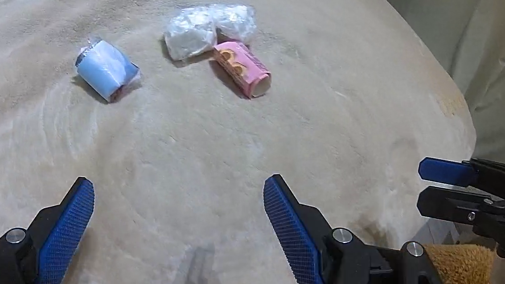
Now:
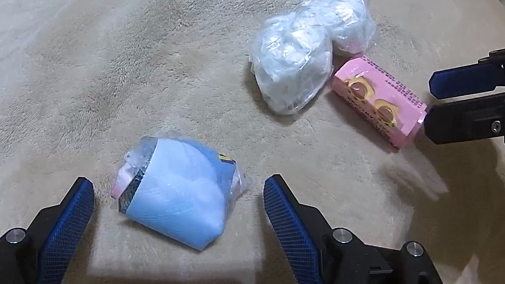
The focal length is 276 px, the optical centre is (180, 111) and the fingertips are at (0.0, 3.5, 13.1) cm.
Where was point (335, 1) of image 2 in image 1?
[226, 6]
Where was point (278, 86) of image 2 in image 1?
[173, 41]
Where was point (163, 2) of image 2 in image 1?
out of view
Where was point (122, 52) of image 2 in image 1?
[99, 7]
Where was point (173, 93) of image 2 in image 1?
[119, 35]
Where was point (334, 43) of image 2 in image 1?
[218, 29]
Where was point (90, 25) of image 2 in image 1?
out of view
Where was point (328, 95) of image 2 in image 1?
[211, 61]
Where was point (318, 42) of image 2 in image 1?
[202, 22]
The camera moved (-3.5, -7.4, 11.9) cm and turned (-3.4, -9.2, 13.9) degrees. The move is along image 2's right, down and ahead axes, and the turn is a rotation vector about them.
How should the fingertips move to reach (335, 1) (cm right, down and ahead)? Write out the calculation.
Match in image 1: (226, 6)
Lens distortion: too large to triangulate
Depth ~ 14.8 cm
Right of the camera ~ 10.1 cm
Down from the camera ~ -7.1 cm
From the fingertips = (right, down, depth) - fingertips = (10.1, -7.1, 14.8) - (0.0, 3.5, 13.1) = (10.1, -10.6, 1.7) cm
Between the fingers? no
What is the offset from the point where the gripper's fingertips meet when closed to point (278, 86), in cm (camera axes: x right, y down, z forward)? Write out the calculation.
Match in image 1: (173, 41)
Lens distortion: small
Without the rotation = (173, 41) rotated by (3.4, 9.2, -13.9) degrees = (198, 22)
Parallax in x = 198 - 278 = -80 px
Pixels from centre = 198 - 180 = 18 px
Depth = (focal length * move right - pixels from centre * move ahead) / parallax = (276 * (-3.5) - 18 * 11.9) / (-80) = (-966 - 214.2) / (-80) = -1180.2 / (-80) = 14.8 cm
Right of the camera ~ 5.5 cm
Down from the camera ~ -1.4 cm
From the fingertips = (right, down, depth) - fingertips = (5.5, -1.4, 14.8) - (0.0, 3.5, 13.1) = (5.5, -4.9, 1.7) cm
Between the fingers? no
